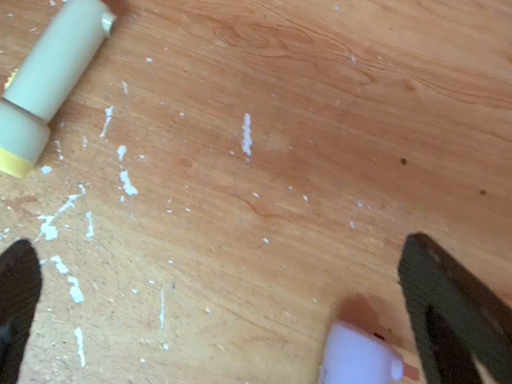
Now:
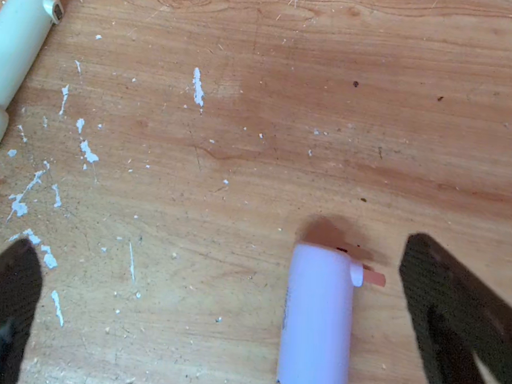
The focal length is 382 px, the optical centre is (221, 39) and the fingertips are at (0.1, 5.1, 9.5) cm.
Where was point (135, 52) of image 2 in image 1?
[186, 84]
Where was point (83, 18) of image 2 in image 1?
[134, 36]
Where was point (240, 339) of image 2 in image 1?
out of view
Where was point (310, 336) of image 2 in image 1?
out of view
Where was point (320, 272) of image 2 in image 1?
[360, 361]
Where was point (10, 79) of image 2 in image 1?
[56, 93]
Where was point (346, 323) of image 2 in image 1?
out of view
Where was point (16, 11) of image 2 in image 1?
[72, 20]
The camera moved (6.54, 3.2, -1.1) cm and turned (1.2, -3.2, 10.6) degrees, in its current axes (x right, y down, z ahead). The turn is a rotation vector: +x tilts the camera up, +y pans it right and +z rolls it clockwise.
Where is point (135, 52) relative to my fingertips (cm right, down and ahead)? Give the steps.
In image 1: (186, 84)
Lens distortion: small
Without the rotation = (186, 84) rotated by (-1.2, 3.2, -10.6) degrees = (217, 96)
Parallax in x = 217 − 135 = 82 px
Pixels from centre = 217 − 221 = -4 px
Depth = (focal length × move right − pixels from centre × move ahead) ÷ parallax = (382 × 6.54 − (-4) × (-1.1)) ÷ 82 = (2498.28 − 4.4) ÷ 82 = 2493.88 ÷ 82 = 30.4 cm
Right of the camera = (x − centre x) × depth ÷ focal length = (135 − 221) × 30.4 ÷ 382 = -6.8 cm
Down from the camera = (y − centre y) × depth ÷ focal length = (52 − 39) × 30.4 ÷ 382 = 1.0 cm
Offset = (right, down, depth) − fingertips = (-6.8, 1.0, 30.4) − (0.1, 5.1, 9.5) = (-6.9, -4.1, 20.9) cm
Is that point where the fingertips would close? no
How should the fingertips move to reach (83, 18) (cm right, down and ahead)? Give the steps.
In image 1: (134, 36)
Lens distortion: small
Without the rotation = (134, 36) rotated by (-1.2, 3.2, -10.6) degrees = (158, 58)
Parallax in x = 158 − 83 = 75 px
Pixels from centre = 158 − 221 = -63 px
Depth = (focal length × move right − pixels from centre × move ahead) ÷ parallax = (382 × 6.54 − (-63) × (-1.1)) ÷ 75 = (2498.28 − 69.3) ÷ 75 = 2428.98 ÷ 75 = 32.4 cm
Right of the camera = (x − centre x) × depth ÷ focal length = (83 − 221) × 32.4 ÷ 382 = -11.7 cm
Down from the camera = (y − centre y) × depth ÷ focal length = (18 − 39) × 32.4 ÷ 382 = -1.8 cm
Offset = (right, down, depth) − fingertips = (-11.7, -1.8, 32.4) − (0.1, 5.1, 9.5) = (-11.8, -6.9, 22.9) cm
Is that point where the fingertips would close? no
